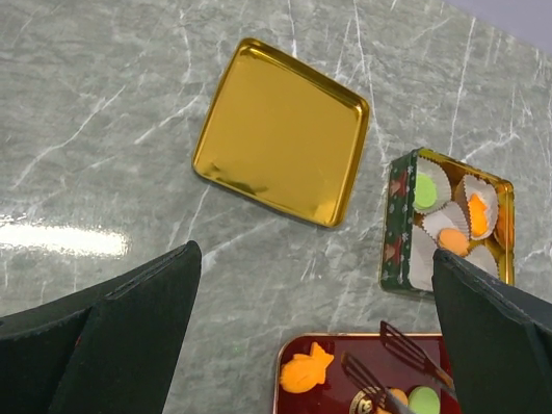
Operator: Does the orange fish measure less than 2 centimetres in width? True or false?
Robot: False
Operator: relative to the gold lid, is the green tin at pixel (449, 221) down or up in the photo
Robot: Down
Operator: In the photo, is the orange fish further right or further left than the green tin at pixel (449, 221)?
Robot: Left
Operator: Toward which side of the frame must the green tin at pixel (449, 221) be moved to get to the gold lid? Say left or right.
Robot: Left
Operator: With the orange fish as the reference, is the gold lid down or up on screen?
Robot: Up
